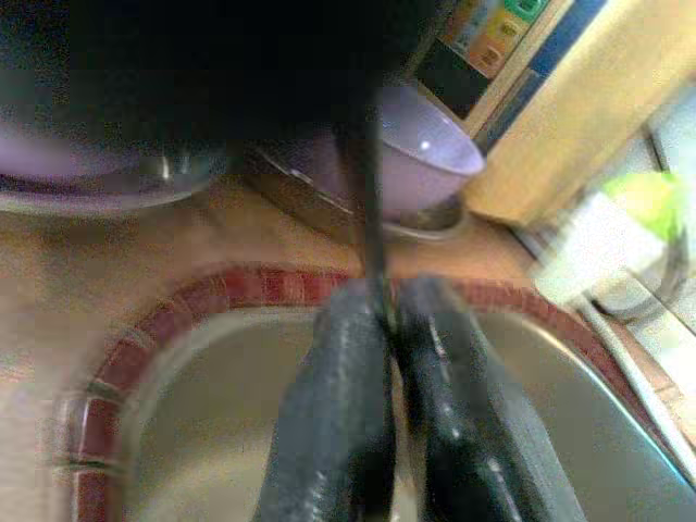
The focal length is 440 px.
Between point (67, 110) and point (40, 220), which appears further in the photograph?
point (40, 220)

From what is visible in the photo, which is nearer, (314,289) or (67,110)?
(67,110)

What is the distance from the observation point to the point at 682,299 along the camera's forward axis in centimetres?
34.8

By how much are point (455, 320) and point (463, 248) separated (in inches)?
10.34

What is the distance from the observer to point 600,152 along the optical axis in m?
0.35

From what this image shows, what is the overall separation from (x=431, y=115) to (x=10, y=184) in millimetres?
254

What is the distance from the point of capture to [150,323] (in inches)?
5.84

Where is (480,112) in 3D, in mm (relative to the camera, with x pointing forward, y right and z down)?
(310, 95, -102)

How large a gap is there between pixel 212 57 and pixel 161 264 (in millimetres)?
137

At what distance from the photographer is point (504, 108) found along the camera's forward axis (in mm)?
296

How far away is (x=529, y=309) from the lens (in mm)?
322

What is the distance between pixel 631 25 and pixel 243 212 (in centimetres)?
25.2

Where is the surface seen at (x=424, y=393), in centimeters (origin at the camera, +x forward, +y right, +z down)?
(6.4, 1.1, 2.0)

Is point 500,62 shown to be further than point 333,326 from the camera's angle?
Yes

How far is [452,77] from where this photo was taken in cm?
32.9

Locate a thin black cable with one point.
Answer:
(368,207)

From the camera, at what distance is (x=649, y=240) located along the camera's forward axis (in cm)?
29.0

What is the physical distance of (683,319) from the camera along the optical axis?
1.139 feet
